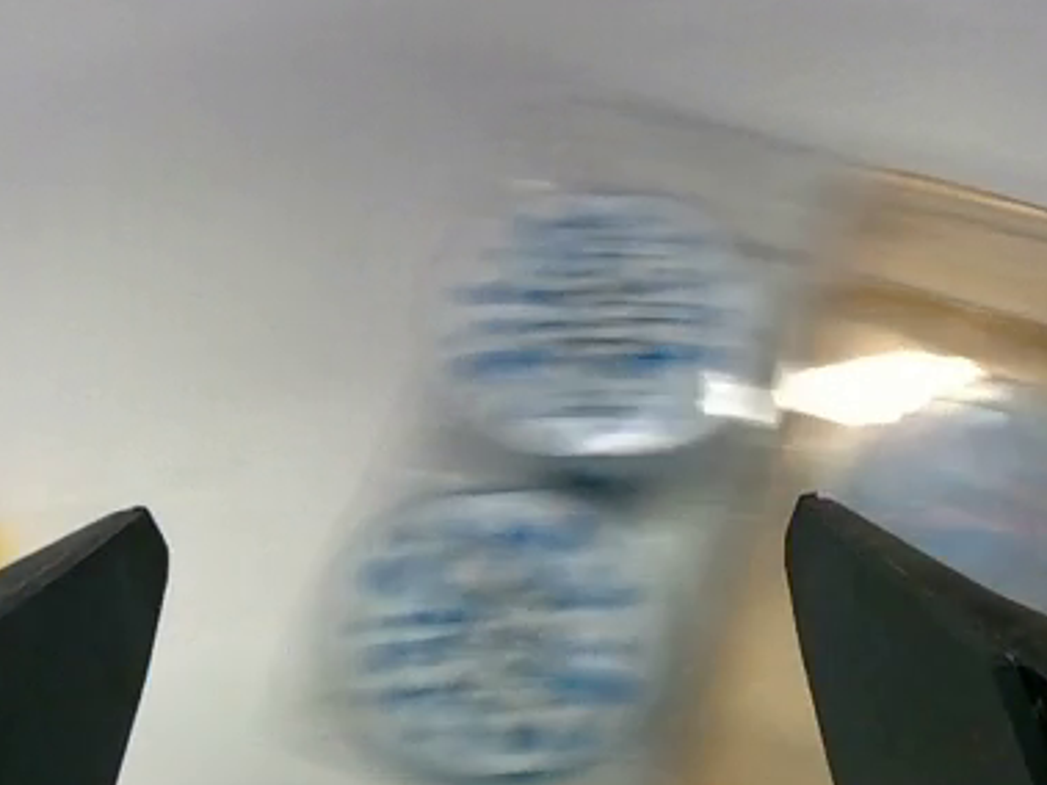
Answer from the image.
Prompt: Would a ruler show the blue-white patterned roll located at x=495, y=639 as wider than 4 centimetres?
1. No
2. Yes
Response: 2.

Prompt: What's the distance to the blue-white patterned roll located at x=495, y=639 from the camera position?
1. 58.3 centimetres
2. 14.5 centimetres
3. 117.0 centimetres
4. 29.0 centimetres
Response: 4.

